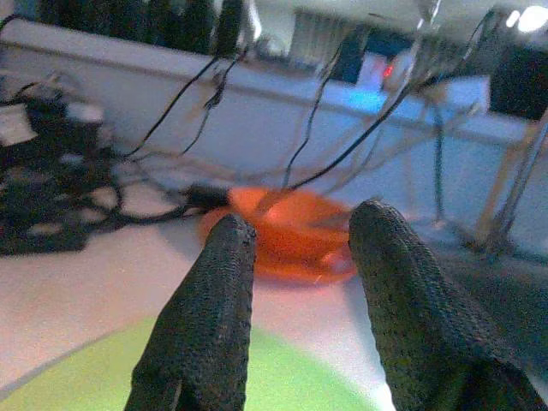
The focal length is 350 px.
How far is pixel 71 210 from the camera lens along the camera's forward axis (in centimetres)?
38.0

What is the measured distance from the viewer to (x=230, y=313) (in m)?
0.064

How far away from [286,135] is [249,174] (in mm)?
91

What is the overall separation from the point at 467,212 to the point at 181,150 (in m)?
0.511

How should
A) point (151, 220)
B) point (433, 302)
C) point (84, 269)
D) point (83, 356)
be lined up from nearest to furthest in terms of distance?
1. point (433, 302)
2. point (83, 356)
3. point (84, 269)
4. point (151, 220)

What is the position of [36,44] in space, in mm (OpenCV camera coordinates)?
(-388, -262, 561)

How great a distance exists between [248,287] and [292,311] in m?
0.272

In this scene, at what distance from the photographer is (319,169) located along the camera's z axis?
59.2cm

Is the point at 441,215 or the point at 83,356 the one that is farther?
the point at 441,215

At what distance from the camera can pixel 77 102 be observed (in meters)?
0.543

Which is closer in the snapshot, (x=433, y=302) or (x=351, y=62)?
(x=433, y=302)

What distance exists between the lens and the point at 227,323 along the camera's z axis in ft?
0.205

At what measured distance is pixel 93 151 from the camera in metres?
0.535

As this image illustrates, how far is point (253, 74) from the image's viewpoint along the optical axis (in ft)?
1.814

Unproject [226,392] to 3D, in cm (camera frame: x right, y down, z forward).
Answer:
(-0.9, 3.4, 6.3)

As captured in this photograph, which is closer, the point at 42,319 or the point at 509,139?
the point at 42,319

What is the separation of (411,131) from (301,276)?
1.098 ft

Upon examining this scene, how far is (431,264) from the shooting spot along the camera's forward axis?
0.231 ft

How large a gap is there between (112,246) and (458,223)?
0.553 metres

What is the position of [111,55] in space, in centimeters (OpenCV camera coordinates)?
(-26.5, -24.4, 55.7)

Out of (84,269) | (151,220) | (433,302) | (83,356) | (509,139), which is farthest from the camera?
(509,139)

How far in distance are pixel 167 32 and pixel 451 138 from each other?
0.523m

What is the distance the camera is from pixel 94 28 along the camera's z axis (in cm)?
59.6
